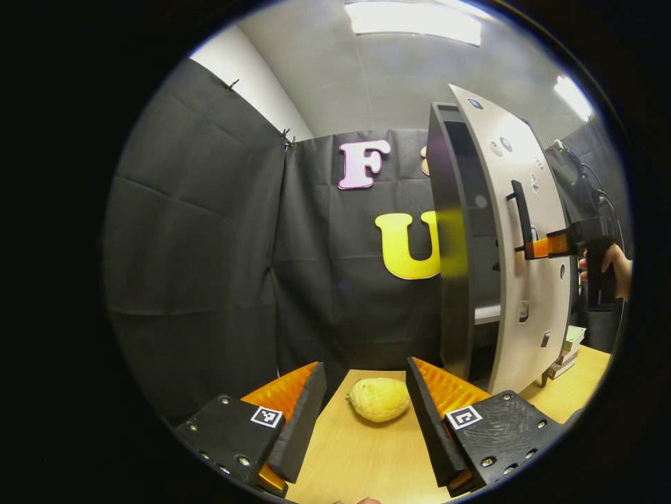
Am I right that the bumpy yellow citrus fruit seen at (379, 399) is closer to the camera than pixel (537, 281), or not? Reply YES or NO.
NO

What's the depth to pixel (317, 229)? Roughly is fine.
~99 cm

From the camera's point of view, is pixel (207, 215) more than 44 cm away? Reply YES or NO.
YES

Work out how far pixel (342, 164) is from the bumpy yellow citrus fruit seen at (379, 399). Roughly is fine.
~112 cm

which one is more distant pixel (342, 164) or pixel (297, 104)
pixel (297, 104)

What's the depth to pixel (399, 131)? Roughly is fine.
~103 cm

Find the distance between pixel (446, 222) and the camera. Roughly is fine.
~56 cm

